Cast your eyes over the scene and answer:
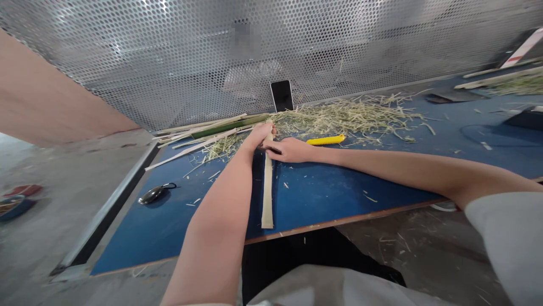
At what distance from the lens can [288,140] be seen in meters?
0.336

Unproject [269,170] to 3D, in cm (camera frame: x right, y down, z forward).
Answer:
(0.2, 6.0, 33.2)

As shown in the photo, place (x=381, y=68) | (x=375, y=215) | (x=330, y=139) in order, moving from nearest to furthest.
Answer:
(x=375, y=215) < (x=330, y=139) < (x=381, y=68)

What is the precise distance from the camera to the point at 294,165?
0.360 meters

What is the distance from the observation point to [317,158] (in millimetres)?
324

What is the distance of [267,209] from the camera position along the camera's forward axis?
0.886 ft

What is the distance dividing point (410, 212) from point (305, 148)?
54.35 inches

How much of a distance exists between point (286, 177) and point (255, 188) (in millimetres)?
85

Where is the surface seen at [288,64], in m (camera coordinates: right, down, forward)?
(0.074, -0.443, 0.498)

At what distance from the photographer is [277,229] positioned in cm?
24.9

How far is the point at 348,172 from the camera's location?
1.057 ft

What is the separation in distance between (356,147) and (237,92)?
51.2 cm

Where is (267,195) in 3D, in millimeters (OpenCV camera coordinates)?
(-1, 126, 292)

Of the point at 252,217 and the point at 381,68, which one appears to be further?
the point at 381,68

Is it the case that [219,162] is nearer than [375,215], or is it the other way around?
[375,215]

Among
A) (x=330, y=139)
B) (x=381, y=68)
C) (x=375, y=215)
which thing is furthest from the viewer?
(x=381, y=68)

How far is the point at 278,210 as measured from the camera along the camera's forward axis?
0.274m

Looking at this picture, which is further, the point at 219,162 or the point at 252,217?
the point at 219,162

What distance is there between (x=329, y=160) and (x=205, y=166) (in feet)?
1.184

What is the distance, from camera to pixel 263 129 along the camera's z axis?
1.383 ft

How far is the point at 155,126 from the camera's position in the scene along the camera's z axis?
24.28 inches

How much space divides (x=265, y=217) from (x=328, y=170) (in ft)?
0.674

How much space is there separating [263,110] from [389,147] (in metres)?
0.496
